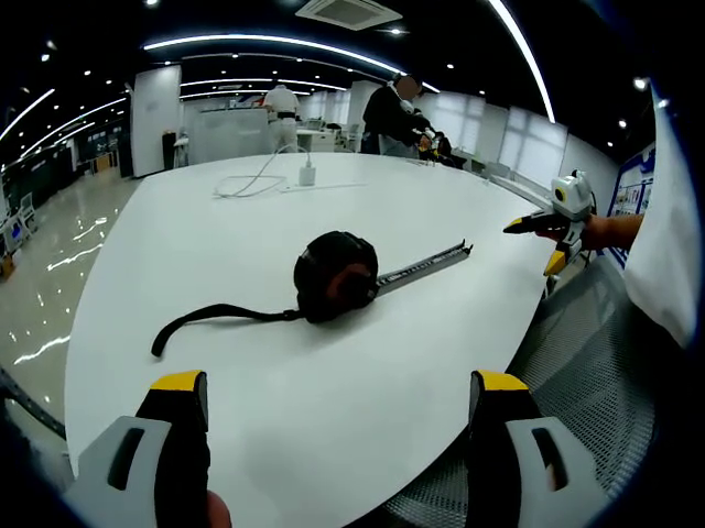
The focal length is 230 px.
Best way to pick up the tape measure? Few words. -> Grip the case, not the blade
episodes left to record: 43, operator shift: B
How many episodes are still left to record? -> There are 43 episodes left to record.
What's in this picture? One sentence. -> A tape measure with its blade partly out and a wrist strap lies on a white table in an office, with gripper jaws in the foreground and people in the background.
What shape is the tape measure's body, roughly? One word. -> Round
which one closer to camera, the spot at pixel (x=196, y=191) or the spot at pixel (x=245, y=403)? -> The spot at pixel (x=245, y=403) is nearer.
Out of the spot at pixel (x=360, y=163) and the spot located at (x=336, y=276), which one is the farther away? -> That would be the spot at pixel (x=360, y=163).
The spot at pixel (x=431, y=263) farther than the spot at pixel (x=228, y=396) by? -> Estimated 7.6 inches.
